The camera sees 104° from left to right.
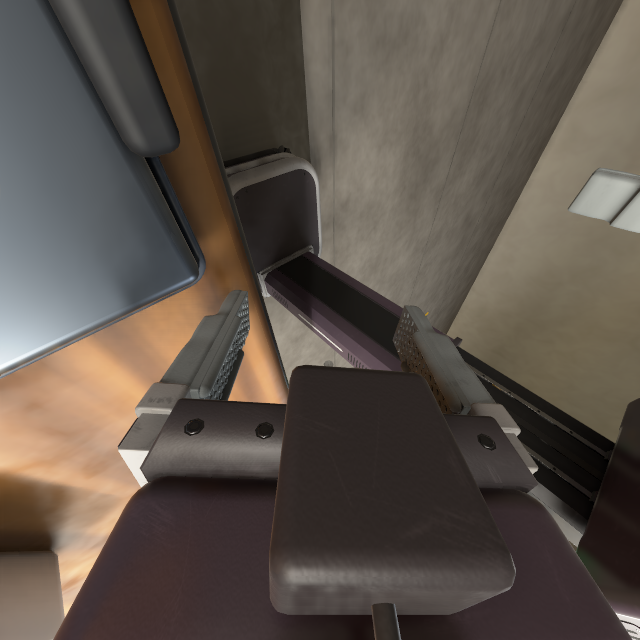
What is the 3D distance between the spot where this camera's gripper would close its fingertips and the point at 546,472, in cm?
60.8

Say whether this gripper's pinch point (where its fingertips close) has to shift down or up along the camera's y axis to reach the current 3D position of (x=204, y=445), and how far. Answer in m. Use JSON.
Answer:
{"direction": "down", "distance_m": 0.032}

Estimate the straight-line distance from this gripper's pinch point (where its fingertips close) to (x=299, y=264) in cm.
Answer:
82.7

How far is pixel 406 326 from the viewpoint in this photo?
0.15 metres

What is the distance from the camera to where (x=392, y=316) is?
75.3 centimetres

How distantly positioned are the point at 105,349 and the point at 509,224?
539.6 centimetres

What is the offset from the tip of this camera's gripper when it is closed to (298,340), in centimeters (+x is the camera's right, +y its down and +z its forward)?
(-16.0, 15.2, 166.1)

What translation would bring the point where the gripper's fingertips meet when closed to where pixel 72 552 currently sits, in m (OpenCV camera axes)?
(-0.182, 0.170, 0.022)

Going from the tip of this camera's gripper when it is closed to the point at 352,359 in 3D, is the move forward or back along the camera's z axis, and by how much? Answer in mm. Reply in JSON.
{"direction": "forward", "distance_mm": 561}

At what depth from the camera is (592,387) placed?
14.677 feet

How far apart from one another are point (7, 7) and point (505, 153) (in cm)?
356.5

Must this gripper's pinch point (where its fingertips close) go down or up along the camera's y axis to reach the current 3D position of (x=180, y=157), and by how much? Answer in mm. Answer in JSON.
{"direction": "up", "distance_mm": 63}

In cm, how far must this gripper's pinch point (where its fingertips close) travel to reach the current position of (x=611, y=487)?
62.9

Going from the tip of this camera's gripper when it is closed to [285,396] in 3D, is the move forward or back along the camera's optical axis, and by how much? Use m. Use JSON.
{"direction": "forward", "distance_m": 0.121}

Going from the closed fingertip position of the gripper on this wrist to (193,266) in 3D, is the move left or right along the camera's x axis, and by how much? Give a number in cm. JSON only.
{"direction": "left", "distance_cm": 4.6}

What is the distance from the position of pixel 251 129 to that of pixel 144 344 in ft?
3.32

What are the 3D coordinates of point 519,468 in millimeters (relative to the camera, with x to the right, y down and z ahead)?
(51, 38, 64)

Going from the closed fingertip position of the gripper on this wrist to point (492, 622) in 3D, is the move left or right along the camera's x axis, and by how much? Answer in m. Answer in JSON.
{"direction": "right", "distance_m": 0.025}

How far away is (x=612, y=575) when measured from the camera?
32.3cm

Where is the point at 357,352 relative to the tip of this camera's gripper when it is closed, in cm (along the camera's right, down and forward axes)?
(10.1, 9.2, 53.2)
